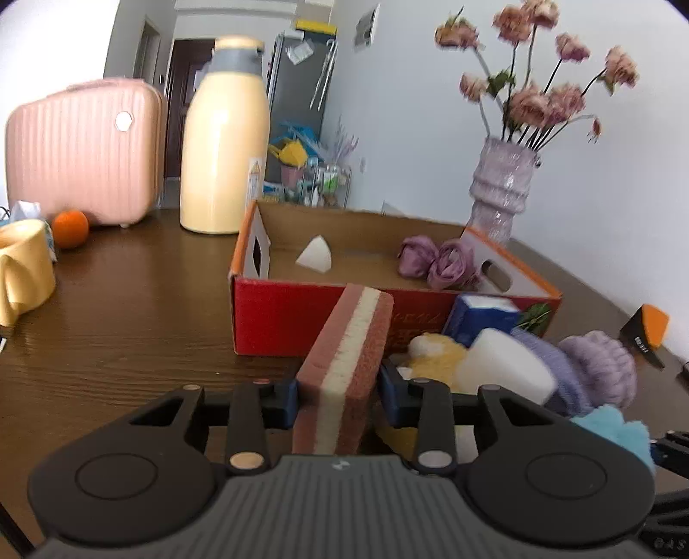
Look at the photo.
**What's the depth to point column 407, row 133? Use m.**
About 1.401 m.

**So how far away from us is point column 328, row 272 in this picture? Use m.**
0.398 m or so.

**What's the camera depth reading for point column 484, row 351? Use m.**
Close to 0.161 m.

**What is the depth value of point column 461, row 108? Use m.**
Its depth is about 1.016 m.

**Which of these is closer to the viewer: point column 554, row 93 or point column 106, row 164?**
Going with point column 106, row 164.

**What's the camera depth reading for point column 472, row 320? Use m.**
Point column 472, row 320 sits about 0.232 m away.

